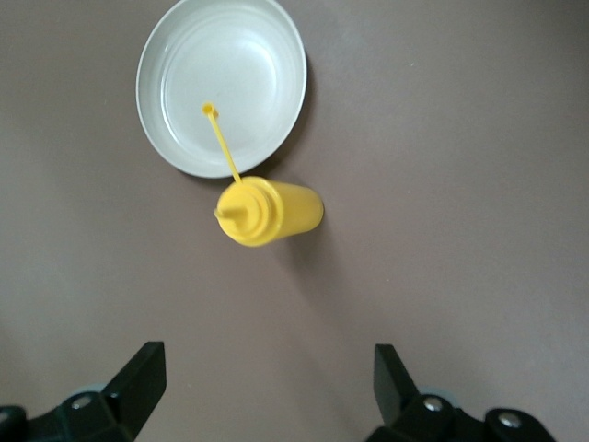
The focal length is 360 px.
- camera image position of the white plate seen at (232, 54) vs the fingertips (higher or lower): higher
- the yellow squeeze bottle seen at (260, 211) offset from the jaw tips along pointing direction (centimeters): 7.3
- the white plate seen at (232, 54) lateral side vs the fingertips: left
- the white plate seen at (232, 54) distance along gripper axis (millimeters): 252
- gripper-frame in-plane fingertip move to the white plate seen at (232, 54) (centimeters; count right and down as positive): (-5.7, -21.6)
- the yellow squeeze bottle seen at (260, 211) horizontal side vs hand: left
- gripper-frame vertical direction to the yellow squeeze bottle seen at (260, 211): up
